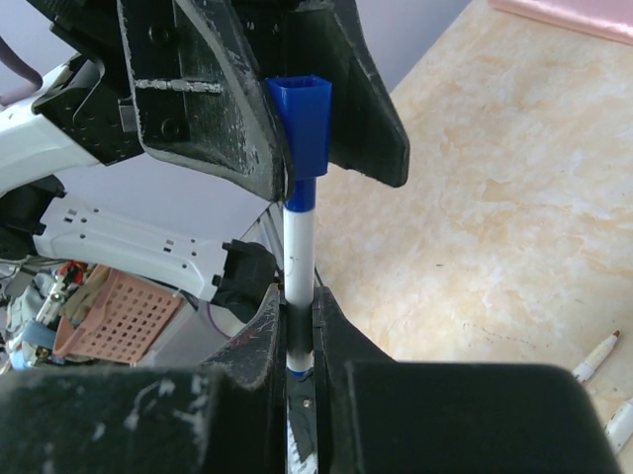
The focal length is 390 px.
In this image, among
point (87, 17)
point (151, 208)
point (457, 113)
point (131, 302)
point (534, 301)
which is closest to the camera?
point (87, 17)

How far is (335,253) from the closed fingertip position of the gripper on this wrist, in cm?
42.8

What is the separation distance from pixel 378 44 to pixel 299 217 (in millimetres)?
670

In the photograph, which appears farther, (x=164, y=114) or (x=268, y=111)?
(x=164, y=114)

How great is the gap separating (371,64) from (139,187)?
698 mm

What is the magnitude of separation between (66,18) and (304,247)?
0.199m

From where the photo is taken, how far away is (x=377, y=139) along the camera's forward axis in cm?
10.0

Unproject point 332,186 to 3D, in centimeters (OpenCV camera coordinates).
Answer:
(2.8, -9.3, 66.5)

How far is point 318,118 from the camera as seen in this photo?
8.8cm

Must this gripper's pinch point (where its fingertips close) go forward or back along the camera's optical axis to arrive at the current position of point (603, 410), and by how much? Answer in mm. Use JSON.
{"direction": "forward", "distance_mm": 118}

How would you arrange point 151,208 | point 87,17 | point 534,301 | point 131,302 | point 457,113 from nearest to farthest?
point 87,17, point 534,301, point 457,113, point 151,208, point 131,302

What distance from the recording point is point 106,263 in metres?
0.428

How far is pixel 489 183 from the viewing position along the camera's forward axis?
42.8 centimetres

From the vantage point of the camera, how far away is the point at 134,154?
0.881 feet

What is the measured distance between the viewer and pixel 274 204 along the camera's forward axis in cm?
79.6

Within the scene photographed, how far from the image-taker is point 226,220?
31.64 inches

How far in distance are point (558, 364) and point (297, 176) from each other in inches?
12.06

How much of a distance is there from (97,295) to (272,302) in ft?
2.665

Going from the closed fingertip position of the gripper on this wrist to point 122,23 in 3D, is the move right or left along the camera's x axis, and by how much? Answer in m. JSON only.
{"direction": "left", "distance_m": 0.058}

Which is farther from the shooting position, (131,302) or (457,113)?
(131,302)

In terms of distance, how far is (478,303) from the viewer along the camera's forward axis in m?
0.372

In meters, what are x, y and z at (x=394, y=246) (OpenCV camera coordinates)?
(0.099, 0.008, 0.493)

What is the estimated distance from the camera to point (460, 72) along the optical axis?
1.814ft

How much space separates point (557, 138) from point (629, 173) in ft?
0.270

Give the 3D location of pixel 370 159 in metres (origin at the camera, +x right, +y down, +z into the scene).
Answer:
(0.014, -0.022, 0.104)

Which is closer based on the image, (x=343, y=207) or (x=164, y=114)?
(x=164, y=114)

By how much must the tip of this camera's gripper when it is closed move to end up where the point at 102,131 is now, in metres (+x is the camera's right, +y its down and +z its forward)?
(-0.134, -0.090, 0.099)
